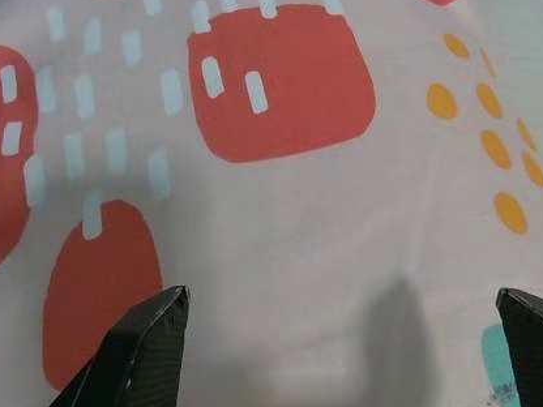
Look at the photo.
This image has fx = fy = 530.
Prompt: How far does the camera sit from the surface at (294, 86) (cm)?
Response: 20.0 cm

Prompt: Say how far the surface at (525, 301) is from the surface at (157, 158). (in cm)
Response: 13.8 cm

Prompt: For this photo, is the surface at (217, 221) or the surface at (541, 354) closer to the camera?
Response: The surface at (541, 354)

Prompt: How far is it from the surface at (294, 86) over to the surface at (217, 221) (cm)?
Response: 6.0 cm

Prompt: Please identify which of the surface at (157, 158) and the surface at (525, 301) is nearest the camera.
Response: The surface at (525, 301)

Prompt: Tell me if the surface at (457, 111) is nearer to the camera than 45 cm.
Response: Yes

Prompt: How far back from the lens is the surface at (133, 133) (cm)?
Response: 20.2 cm

